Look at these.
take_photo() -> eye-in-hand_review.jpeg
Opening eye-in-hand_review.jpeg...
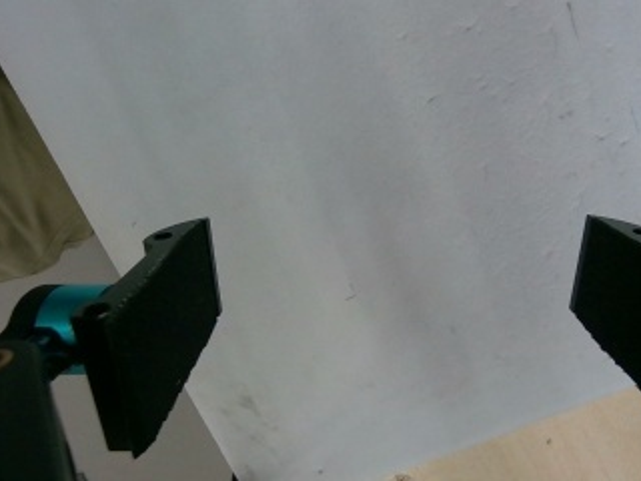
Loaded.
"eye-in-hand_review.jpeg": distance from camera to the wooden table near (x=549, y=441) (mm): 231
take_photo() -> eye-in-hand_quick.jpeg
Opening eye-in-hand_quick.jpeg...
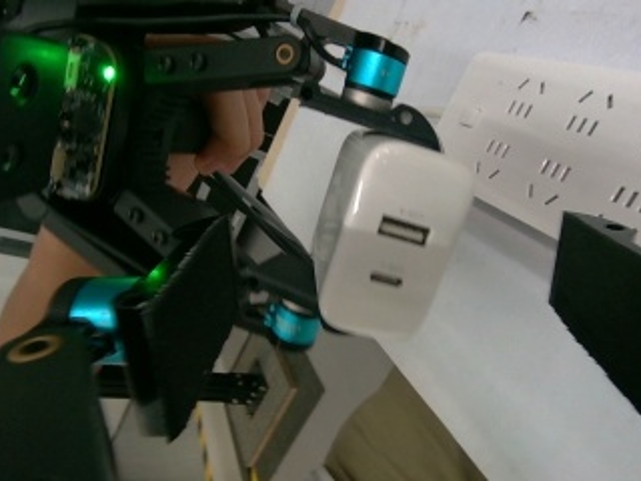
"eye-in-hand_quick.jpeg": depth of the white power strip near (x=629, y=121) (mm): 190
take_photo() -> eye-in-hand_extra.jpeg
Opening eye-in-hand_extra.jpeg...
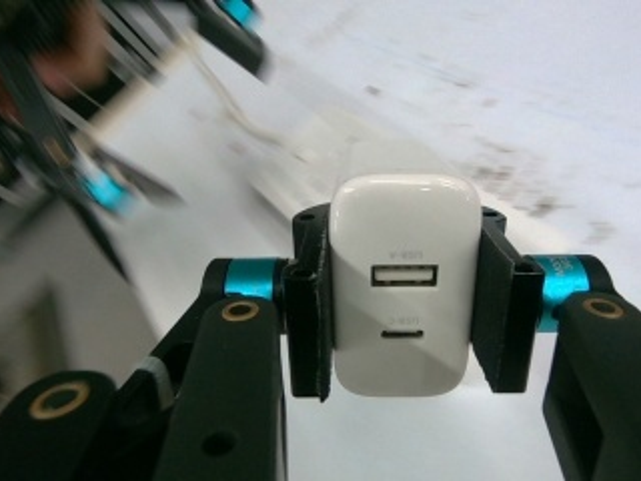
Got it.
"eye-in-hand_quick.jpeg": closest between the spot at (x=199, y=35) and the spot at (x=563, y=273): spot at (x=563, y=273)
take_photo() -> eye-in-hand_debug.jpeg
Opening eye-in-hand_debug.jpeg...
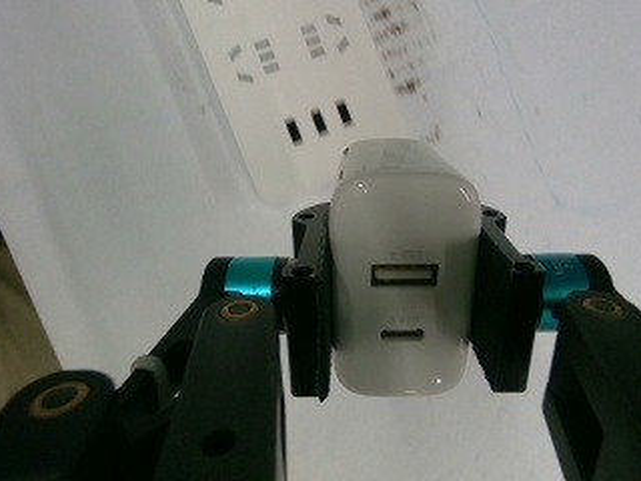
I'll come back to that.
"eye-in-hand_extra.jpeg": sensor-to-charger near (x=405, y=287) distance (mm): 93
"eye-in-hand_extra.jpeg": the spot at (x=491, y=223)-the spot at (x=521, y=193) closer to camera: spot at (x=491, y=223)
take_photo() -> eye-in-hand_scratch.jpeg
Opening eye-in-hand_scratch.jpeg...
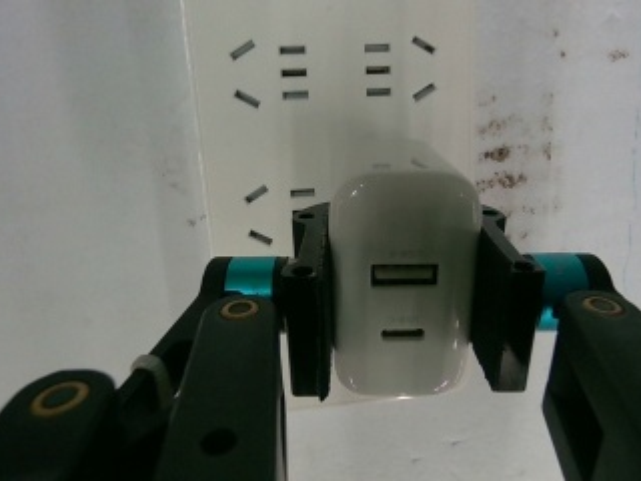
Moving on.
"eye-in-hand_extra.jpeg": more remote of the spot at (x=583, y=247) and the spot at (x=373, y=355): spot at (x=583, y=247)
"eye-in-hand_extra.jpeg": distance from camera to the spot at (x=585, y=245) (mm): 222
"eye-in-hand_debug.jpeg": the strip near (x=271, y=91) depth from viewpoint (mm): 224
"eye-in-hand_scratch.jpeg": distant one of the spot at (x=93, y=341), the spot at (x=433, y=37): spot at (x=93, y=341)
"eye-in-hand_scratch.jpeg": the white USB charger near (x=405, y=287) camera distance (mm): 93
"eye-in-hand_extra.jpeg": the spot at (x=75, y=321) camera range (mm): 1640
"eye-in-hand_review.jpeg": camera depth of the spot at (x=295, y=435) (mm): 227
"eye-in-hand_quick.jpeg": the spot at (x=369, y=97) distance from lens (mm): 115
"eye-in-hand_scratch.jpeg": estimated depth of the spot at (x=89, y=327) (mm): 173
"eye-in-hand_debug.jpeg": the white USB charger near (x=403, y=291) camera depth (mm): 94
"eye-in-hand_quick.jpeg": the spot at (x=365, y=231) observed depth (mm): 105
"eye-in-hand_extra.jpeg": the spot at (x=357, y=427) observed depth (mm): 235
